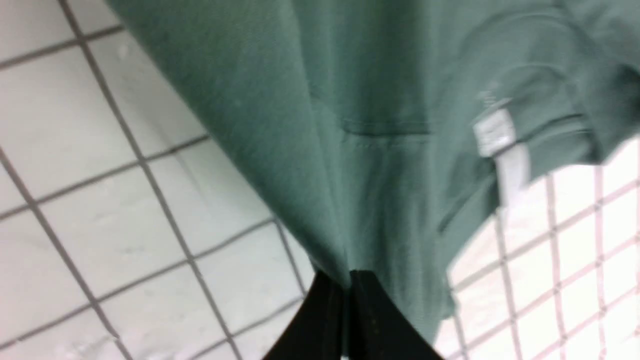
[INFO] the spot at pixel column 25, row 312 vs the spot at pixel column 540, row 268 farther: the spot at pixel column 540, row 268
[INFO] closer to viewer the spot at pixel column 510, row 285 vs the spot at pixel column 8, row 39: the spot at pixel column 8, row 39
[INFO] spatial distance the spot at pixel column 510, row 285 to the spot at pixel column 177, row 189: 8.4 inches
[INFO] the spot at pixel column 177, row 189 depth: 7.4 inches
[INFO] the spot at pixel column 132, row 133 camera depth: 6.9 inches
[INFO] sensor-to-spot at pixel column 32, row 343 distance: 7.2 inches
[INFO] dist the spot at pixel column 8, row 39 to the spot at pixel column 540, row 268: 11.9 inches
